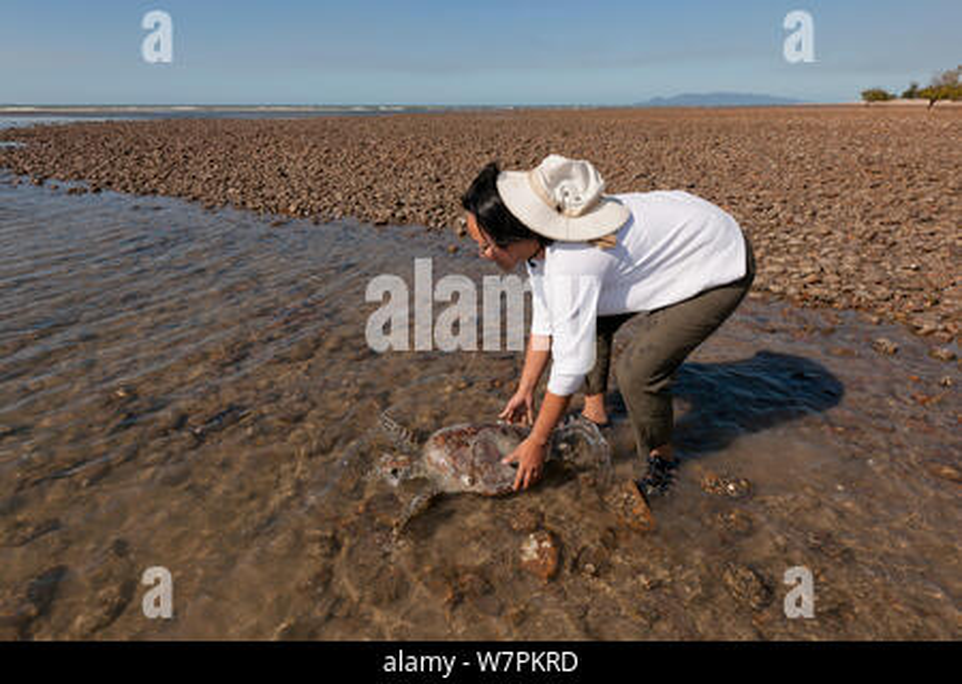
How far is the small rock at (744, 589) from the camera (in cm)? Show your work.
Edge pixels: (726, 567), (768, 605)
Actual span: about 34.4 cm
Span in pixels = sqrt((768 - 726)^2 + (605 - 567)^2) = 57 px
Focal length: about 500 px
Distance from the camera = focal length * actual span / span in pixels = 500 * 34.4 / 57 = 301.8 cm
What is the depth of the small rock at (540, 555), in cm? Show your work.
Edge pixels: (542, 530), (542, 580)
Actual span: about 32.6 cm
Span in pixels = 580 - 530 = 50 px
Distance from the camera = focal length * actual span / span in pixels = 500 * 32.6 / 50 = 326.0 cm
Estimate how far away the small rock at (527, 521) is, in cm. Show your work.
Edge pixels: (510, 522), (544, 522)
Actual span: about 24.4 cm
Span in pixels = 544 - 510 = 34 px
Distance from the camera = focal length * actual span / span in pixels = 500 * 24.4 / 34 = 358.8 cm
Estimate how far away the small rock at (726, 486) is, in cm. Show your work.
Edge pixels: (701, 479), (751, 491)
Actual span: about 39.2 cm
Span in pixels = sqrt((751 - 701)^2 + (491 - 479)^2) = 51 px
Distance from the camera = focal length * actual span / span in pixels = 500 * 39.2 / 51 = 384.3 cm
